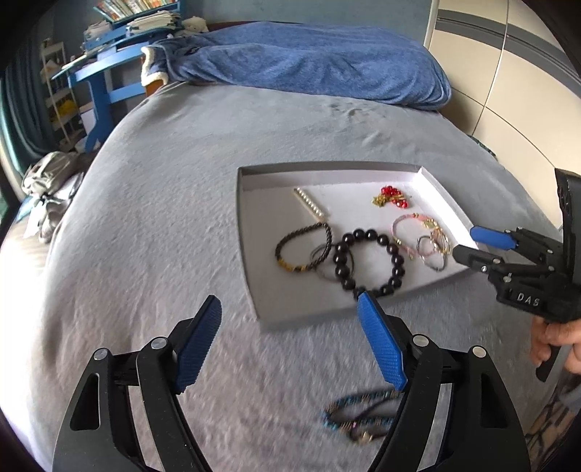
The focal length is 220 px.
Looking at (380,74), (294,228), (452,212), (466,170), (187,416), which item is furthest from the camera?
(380,74)

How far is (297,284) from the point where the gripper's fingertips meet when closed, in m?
0.070

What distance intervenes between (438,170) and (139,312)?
1.855 feet

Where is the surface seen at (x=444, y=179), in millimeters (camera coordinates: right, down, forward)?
(321, -127, 375)

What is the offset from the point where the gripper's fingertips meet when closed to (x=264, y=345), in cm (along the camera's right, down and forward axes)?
(-2.1, 4.9, 3.4)

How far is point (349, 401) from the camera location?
0.136 m

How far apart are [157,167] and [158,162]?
0.056ft

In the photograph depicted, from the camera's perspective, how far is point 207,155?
1.100 ft

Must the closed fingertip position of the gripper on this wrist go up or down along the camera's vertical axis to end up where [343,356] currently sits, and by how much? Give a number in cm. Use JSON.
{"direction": "down", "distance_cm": 6.0}

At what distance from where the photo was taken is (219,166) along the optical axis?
0.315 m

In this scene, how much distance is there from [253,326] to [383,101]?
3.173ft

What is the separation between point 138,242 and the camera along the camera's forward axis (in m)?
0.208

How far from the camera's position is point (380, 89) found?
28.47 inches

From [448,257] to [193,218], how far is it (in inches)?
12.58

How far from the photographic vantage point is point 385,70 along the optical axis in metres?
0.694

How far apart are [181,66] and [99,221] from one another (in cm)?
75.9

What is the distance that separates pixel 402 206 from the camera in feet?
0.927

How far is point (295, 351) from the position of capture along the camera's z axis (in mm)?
163

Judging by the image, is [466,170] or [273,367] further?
[466,170]

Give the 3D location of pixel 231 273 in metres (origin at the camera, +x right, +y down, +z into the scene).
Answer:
(-0.056, 0.032, 0.204)

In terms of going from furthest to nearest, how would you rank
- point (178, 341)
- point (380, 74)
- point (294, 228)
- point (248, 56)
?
1. point (380, 74)
2. point (248, 56)
3. point (294, 228)
4. point (178, 341)

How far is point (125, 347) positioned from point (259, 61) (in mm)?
956

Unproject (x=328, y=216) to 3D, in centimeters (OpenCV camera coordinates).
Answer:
(4.4, -2.8, 26.1)

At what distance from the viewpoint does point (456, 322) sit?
0.180 metres

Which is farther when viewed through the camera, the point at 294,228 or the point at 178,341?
the point at 294,228

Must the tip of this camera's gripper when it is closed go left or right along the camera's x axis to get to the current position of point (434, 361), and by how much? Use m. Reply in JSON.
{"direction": "right", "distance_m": 0.050}

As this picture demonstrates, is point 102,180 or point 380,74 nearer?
point 102,180
